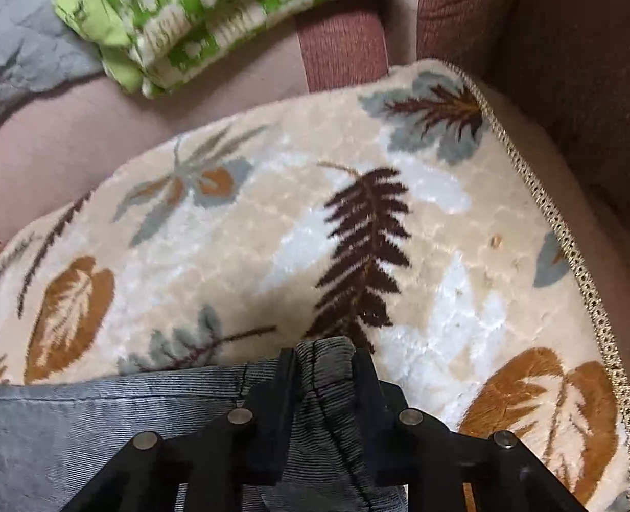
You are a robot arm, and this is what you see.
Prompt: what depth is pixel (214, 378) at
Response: about 13.8 cm

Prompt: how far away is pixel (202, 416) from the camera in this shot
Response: about 12.0 cm

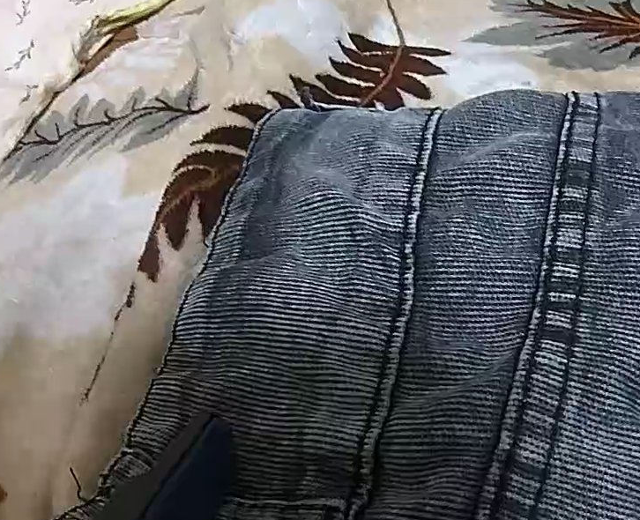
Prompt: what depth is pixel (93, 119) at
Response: about 25.9 cm

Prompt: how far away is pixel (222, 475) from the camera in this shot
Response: about 10.3 cm

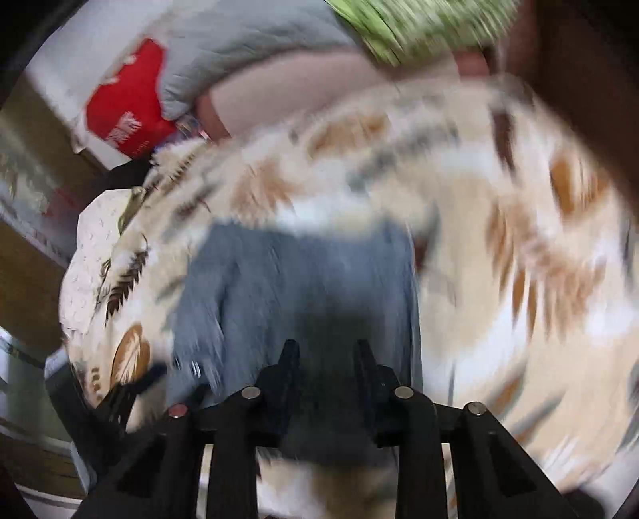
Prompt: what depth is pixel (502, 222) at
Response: about 18.8 cm

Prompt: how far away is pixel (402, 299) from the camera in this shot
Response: about 18.1 cm

